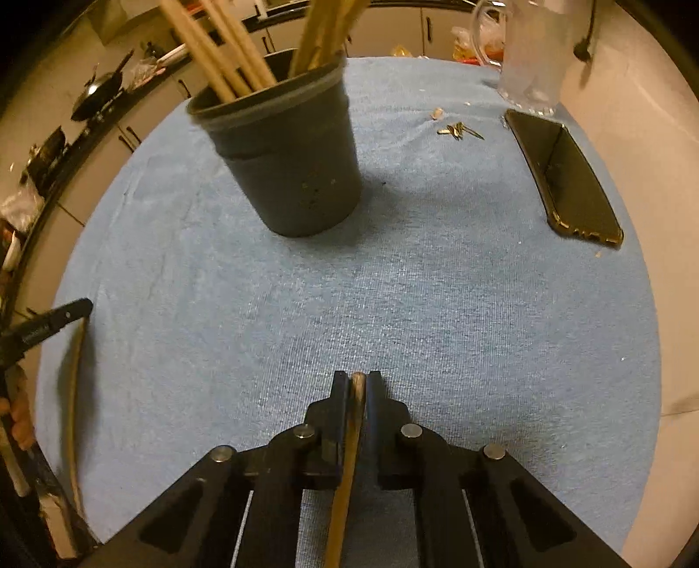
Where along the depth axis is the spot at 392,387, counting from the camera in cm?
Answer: 12.8 cm
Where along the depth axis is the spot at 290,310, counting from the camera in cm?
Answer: 14.9 cm
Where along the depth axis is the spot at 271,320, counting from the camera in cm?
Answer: 14.9 cm
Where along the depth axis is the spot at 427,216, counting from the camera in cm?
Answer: 16.0 cm
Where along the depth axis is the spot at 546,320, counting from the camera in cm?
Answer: 12.6 cm
